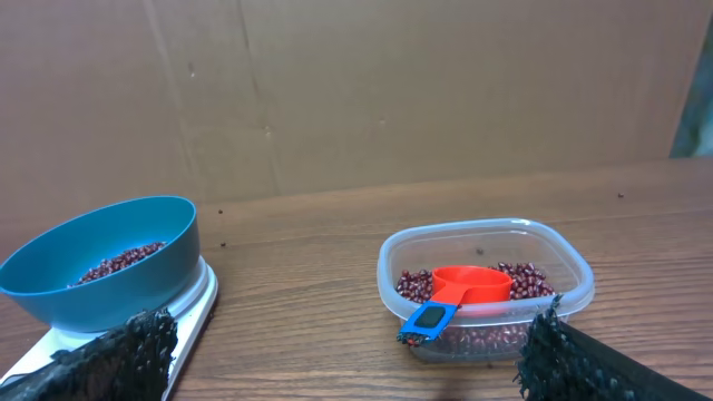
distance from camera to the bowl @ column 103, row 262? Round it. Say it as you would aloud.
Forty centimetres.
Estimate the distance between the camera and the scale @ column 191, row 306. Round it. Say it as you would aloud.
Thirty-five centimetres.
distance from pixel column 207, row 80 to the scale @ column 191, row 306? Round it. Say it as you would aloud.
Thirty-seven centimetres.
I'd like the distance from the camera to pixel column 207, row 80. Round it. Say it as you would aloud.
Fifty-seven centimetres.
